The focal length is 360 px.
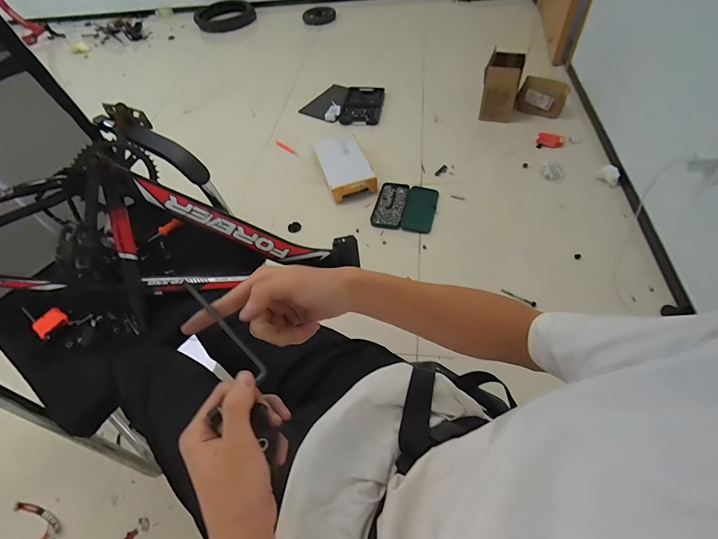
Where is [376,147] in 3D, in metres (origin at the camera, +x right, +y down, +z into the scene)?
(0.085, -0.596, 1.783)

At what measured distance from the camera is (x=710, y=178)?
41.35 inches

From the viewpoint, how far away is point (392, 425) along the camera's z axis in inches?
16.23

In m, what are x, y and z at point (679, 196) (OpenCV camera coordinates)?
(1.020, -0.233, 1.160)

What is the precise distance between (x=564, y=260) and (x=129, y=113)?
53.38 inches

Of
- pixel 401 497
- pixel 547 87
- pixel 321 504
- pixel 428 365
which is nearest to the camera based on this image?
pixel 401 497

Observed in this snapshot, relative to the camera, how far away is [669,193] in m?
1.174

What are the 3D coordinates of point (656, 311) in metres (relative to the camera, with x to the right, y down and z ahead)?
(0.925, 0.129, 1.134)

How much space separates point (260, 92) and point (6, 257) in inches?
69.09

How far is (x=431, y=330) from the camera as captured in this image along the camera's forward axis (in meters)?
0.403

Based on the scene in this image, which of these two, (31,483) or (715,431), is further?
(31,483)

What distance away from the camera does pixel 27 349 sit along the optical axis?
70.9 centimetres

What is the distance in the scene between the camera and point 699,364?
0.229 metres

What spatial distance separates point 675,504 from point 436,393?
291 mm

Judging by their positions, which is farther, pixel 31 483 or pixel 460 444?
pixel 31 483

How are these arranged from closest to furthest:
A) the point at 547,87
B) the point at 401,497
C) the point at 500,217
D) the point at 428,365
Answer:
the point at 401,497, the point at 428,365, the point at 500,217, the point at 547,87

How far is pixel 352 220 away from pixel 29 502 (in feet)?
4.185

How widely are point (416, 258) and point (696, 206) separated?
0.891 meters

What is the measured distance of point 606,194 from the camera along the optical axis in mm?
1413

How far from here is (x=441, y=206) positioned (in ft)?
4.824

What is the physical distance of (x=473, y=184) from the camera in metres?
1.530

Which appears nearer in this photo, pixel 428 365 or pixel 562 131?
pixel 428 365

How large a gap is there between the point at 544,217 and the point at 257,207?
1.181 meters
